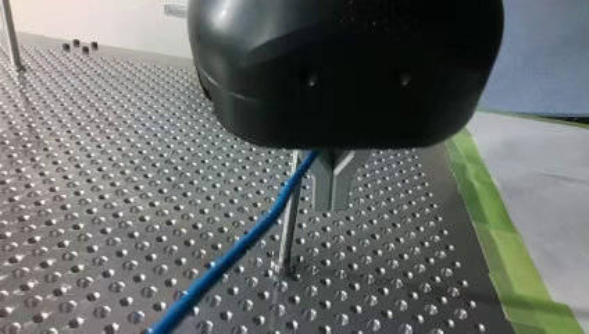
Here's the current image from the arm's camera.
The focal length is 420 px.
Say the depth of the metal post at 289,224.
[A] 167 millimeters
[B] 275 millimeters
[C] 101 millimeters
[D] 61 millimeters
B
